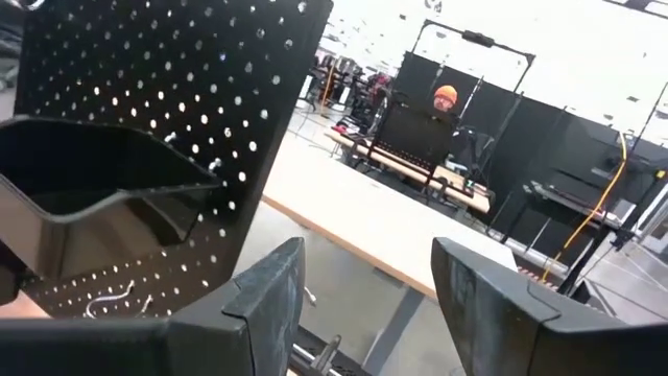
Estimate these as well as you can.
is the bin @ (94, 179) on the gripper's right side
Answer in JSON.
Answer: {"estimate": false}
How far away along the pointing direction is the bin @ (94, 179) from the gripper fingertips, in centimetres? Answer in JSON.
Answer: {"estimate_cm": 13.9}
